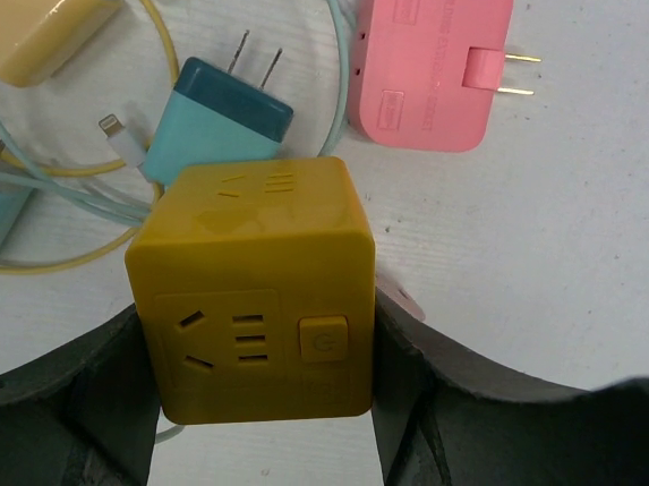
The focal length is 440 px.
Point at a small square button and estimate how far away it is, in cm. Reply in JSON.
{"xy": [323, 341], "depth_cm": 10.6}
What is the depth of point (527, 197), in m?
0.198
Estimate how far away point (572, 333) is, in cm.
22.3
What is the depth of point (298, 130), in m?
0.179
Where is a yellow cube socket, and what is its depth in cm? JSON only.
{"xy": [250, 293], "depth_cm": 10.2}
